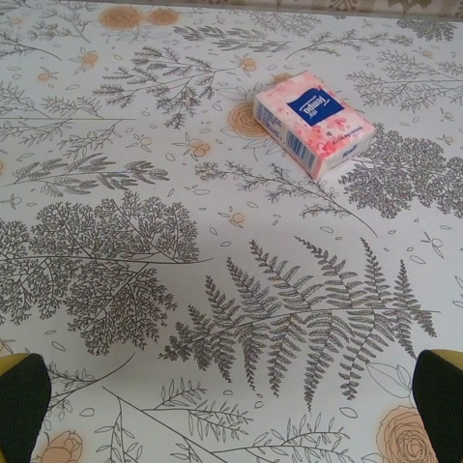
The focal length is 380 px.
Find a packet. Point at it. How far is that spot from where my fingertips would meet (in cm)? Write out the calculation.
Where the fingertips would meet: at (229, 369), depth ≈ 9.4 cm
Packet: at (315, 124), depth ≈ 25.9 cm
Forward = object depth - fingertip depth = 25.9 - 9.4 = 16.5 cm
Right of the fingertips ≈ 6.2 cm
Down from the fingertips ≈ -10.8 cm
Distance = √(forward² + right² + down²) = √(16.5² + 6.2² + (-10.8)²) = 20.7 cm
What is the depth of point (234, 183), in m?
0.266
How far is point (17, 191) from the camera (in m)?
0.256
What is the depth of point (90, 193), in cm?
25.7
